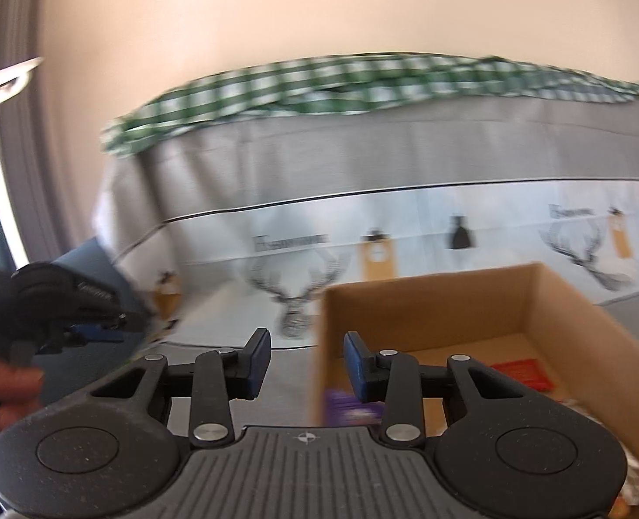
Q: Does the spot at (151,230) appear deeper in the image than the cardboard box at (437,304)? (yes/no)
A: Yes
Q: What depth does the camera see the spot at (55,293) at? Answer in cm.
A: 14.8 centimetres
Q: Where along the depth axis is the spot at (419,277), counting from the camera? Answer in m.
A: 0.344 metres
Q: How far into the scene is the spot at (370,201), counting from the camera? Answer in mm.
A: 584 millimetres
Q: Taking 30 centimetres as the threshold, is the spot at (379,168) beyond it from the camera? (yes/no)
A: Yes
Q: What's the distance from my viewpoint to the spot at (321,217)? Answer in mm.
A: 593 millimetres
